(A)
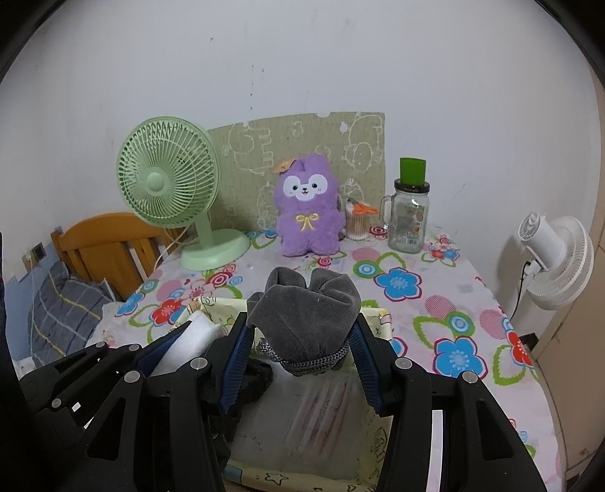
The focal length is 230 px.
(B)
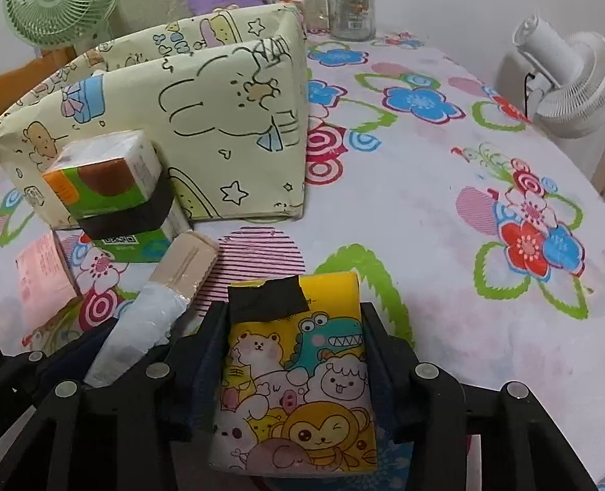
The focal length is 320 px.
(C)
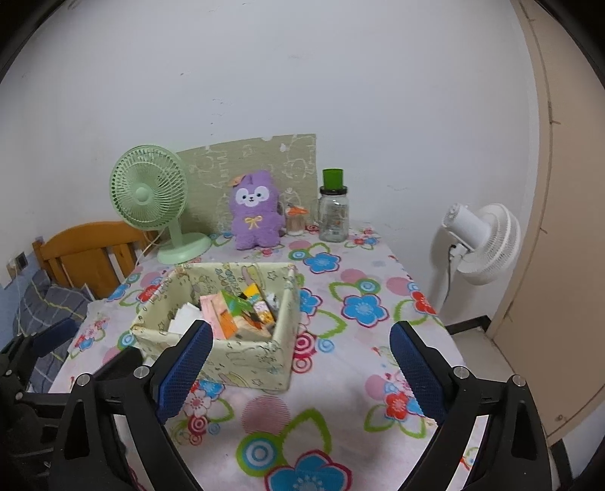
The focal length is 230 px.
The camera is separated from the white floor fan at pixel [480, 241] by 56.4 cm.
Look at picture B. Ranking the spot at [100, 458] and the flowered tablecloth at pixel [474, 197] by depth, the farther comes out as the flowered tablecloth at pixel [474, 197].
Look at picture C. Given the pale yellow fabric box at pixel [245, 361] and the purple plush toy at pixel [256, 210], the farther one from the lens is the purple plush toy.
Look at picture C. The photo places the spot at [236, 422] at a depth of 21.5 cm.
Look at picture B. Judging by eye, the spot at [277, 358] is 9.9 cm from the camera.
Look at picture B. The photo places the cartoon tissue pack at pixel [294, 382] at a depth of 9.3 cm.
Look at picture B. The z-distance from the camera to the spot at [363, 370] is 9.3 cm.
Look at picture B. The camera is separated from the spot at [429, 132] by 22.8 cm.
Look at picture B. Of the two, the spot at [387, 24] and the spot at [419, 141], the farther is the spot at [387, 24].
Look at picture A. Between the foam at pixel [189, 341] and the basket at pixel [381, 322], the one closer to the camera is the foam.
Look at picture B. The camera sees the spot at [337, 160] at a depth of 20.8 cm.
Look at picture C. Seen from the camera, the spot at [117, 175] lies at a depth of 39.2 cm.
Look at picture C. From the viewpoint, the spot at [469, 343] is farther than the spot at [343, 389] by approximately 76.1 cm.
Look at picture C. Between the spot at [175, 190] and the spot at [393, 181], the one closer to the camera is the spot at [175, 190].
